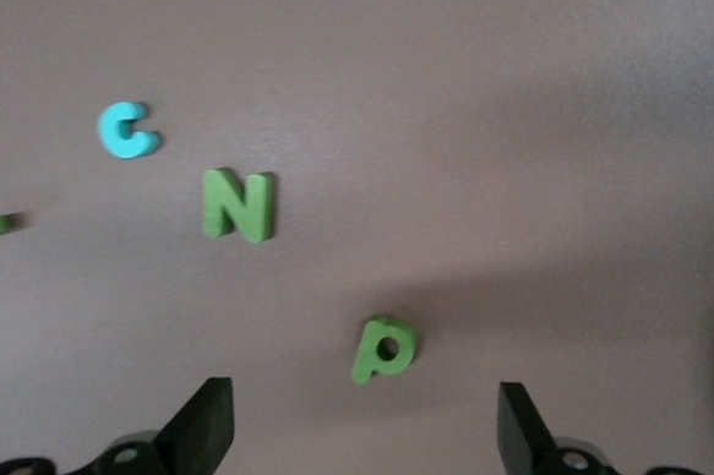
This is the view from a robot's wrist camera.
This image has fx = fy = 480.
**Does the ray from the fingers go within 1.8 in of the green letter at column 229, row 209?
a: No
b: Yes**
a

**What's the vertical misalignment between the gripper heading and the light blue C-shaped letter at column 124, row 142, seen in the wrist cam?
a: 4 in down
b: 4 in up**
b

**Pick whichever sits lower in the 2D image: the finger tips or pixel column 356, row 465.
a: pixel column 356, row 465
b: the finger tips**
a

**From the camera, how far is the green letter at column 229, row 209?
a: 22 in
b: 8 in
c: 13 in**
b

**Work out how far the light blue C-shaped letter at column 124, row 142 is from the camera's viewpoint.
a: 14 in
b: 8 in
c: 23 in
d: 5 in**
b

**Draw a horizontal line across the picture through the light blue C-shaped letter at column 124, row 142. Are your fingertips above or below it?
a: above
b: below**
b

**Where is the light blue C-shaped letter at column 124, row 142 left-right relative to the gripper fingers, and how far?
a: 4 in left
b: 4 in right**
a

